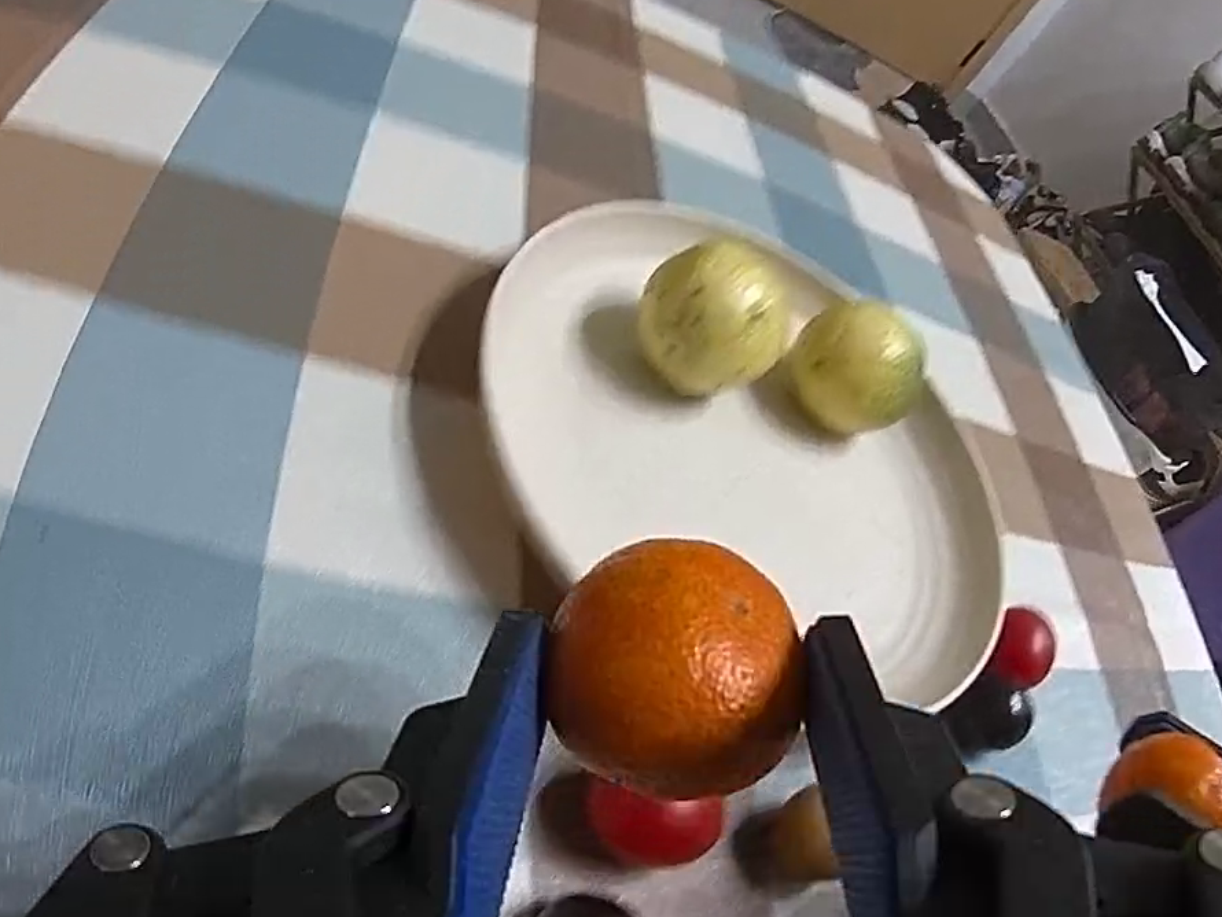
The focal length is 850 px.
(1) If this scene were split into depth-ordered layers for compositing, would the layer for the red fruit at x=648, y=829 sit below the layer for the orange at x=672, y=649?
Solution: yes
(2) Is the cream plate at x=878, y=526 less or more of a hazard to an arm working on the right side of the view than to one on the left?
Solution: more
(3) With equal real widths, which would appear wider in the image: the orange at x=672, y=649 or the red fruit at x=648, y=829?
Solution: the orange
(4) Suppose the cream plate at x=878, y=526 gets flicked horizontally so it crosses the whole picture before leaving. Does it go right or left?
Solution: left
